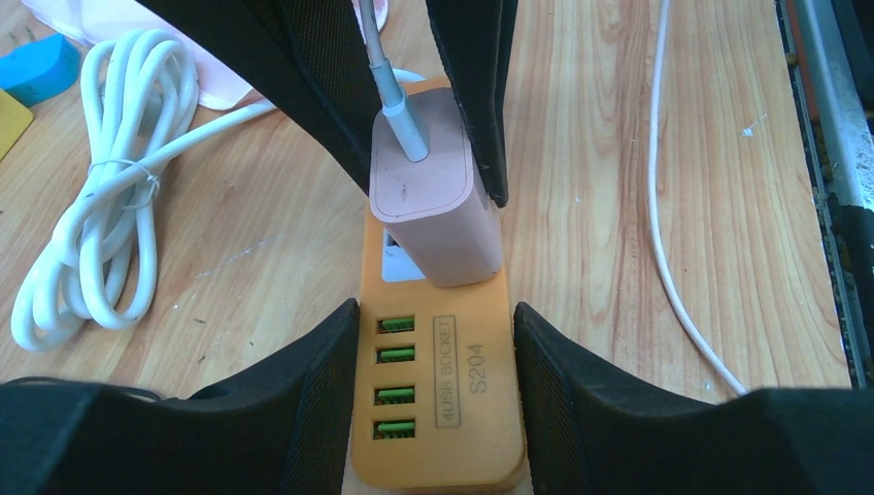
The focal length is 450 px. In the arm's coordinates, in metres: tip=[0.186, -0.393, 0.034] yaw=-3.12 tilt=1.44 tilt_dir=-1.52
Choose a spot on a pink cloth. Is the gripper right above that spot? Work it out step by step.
Pink cloth: pixel (89, 23)
Spot straight below the gripper: (442, 307)
Offset right in the picture ~ -0.279 m
Offset up in the picture ~ 0.256 m
Picture right, in the arm's axes = (cos(yaw), sin(yaw)) = (cos(-3.12), sin(-3.12)) = (-1.000, -0.022)
Picture up, in the arm's axes = (-sin(yaw), cos(yaw)) = (0.022, -1.000)
Move = offset right * picture right + offset up * picture up = -0.279 * (-1.000, -0.022) + 0.256 * (0.022, -1.000) = (0.285, -0.250) m
Goal = tip + move = (0.186, -0.393) + (0.285, -0.250) = (0.471, -0.643) m
Distance to move = sqrt(0.285**2 + (-0.250)**2) = 0.379 m
Lined up (within 0.02 m)? 0.379 >= 0.02, so no
